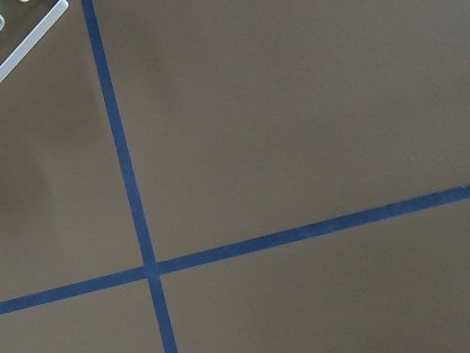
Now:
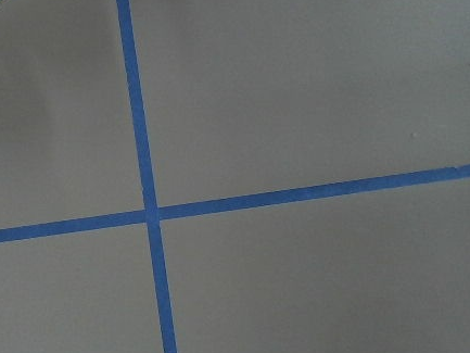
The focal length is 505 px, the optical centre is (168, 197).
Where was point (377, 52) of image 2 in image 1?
[358, 80]
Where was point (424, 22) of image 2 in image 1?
[405, 41]
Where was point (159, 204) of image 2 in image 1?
[157, 259]
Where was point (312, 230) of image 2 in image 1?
[314, 270]
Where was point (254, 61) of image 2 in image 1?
[234, 107]
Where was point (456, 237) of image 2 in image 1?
out of view
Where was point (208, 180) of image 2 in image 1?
[203, 231]
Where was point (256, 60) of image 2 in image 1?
[236, 106]
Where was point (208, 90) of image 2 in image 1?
[193, 142]
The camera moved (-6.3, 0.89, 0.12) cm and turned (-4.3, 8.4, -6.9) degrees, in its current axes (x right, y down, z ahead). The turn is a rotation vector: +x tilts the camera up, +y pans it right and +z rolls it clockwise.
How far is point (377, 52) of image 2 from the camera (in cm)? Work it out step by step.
Match in image 1: (358, 80)
Lens distortion: small
Without the rotation = (358, 80) rotated by (4.3, -8.4, 6.9) degrees = (294, 64)
Parallax in x = 294 - 377 = -83 px
Pixels from centre = 294 - 168 = 126 px
Depth = (focal length * move right - pixels from centre * move ahead) / parallax = (505 * (-6.3) - 126 * 0.12) / (-83) = (-3181.5 - 15.12) / (-83) = -3196.62 / (-83) = 38.5 cm
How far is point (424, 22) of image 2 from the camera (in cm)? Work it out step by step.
Match in image 1: (405, 41)
Lens distortion: small
Without the rotation = (405, 41) rotated by (4.3, -8.4, 6.9) degrees = (343, 34)
Parallax in x = 343 - 424 = -81 px
Pixels from centre = 343 - 168 = 175 px
Depth = (focal length * move right - pixels from centre * move ahead) / parallax = (505 * (-6.3) - 175 * 0.12) / (-81) = (-3181.5 - 21) / (-81) = -3202.5 / (-81) = 39.5 cm
